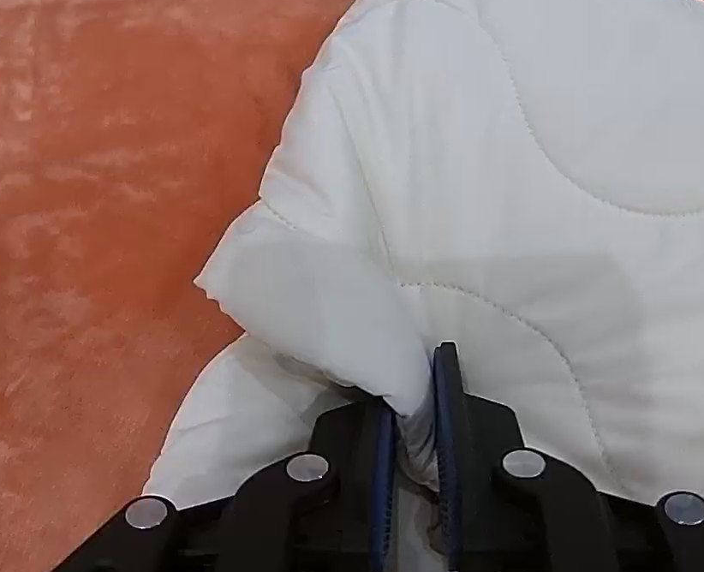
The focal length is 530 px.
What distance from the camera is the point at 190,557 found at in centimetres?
6.8

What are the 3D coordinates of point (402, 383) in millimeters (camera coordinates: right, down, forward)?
(10, 19, 104)

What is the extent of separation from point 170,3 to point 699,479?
0.859ft

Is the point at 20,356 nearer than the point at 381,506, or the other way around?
the point at 381,506

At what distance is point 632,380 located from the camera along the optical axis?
0.116m

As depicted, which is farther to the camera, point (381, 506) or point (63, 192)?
point (63, 192)

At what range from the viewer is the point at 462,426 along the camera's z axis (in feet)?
0.290

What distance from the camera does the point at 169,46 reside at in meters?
0.188

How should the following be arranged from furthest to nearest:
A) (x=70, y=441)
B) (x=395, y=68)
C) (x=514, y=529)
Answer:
(x=395, y=68), (x=70, y=441), (x=514, y=529)

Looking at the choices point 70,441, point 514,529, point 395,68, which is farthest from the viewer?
point 395,68

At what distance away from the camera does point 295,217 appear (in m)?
0.121

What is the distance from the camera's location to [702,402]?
113 mm

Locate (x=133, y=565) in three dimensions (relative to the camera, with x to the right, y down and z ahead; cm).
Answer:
(-3.0, 3.8, 6.0)

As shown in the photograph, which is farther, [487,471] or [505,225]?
[505,225]

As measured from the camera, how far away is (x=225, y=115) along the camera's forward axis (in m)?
0.174

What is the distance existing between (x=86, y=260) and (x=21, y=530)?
0.252 feet

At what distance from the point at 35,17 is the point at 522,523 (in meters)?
0.262

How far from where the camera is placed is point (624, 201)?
5.51 inches

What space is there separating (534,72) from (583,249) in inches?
2.59

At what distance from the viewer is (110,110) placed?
16.8cm

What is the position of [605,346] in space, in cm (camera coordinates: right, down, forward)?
(6.2, 1.6, 12.0)

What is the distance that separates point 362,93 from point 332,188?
1.36 inches

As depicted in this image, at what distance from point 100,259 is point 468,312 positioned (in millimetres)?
102
